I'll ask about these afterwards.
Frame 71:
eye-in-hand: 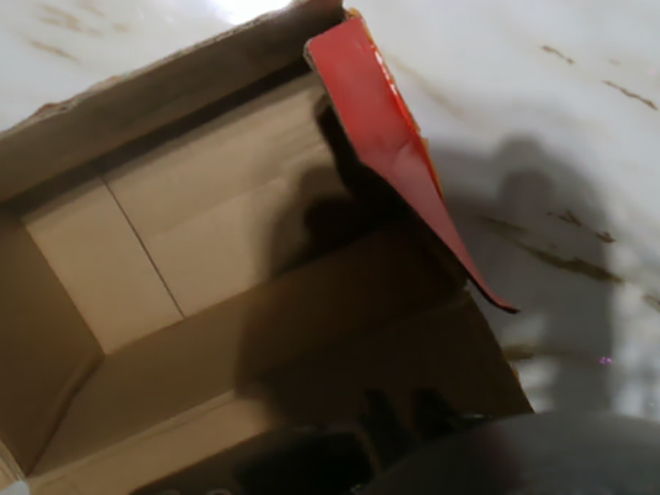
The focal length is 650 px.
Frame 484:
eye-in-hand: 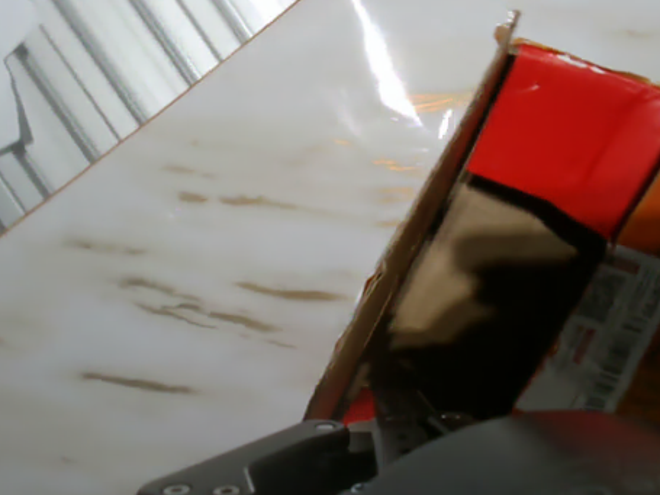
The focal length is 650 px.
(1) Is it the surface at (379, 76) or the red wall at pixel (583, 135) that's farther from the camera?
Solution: My answer is the surface at (379, 76).
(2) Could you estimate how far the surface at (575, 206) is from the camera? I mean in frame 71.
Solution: Around 42.5 cm.
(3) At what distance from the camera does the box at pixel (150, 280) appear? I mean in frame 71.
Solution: I'd estimate 41.0 cm.
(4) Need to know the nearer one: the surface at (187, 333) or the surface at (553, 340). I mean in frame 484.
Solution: Should be the surface at (553, 340).
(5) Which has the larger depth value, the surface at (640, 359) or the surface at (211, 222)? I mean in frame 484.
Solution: Probably the surface at (211, 222).
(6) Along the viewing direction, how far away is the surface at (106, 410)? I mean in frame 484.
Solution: That's 47.1 cm.
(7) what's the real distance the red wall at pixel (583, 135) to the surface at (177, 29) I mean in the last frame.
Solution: Estimated: 27.2 cm.
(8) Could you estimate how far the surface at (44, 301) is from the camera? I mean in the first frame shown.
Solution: 37.9 cm or so.
